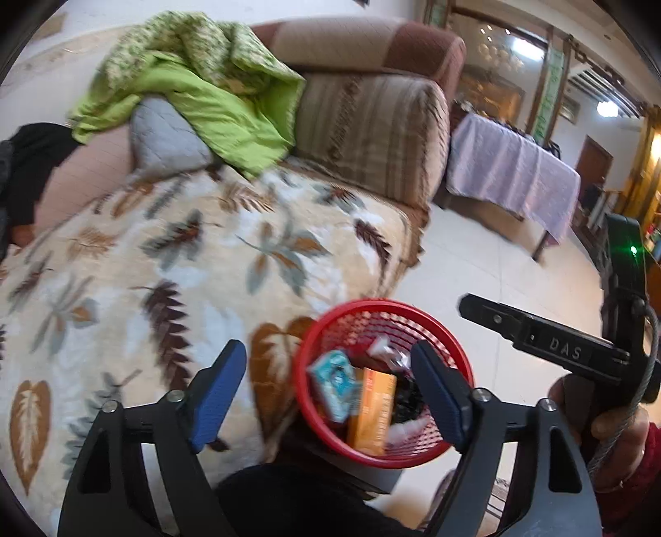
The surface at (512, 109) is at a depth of 266.3cm.
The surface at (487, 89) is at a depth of 267.5cm.
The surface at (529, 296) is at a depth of 113.4cm.
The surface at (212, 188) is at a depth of 53.1cm.
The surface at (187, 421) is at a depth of 6.3cm.
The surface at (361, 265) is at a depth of 41.0cm.
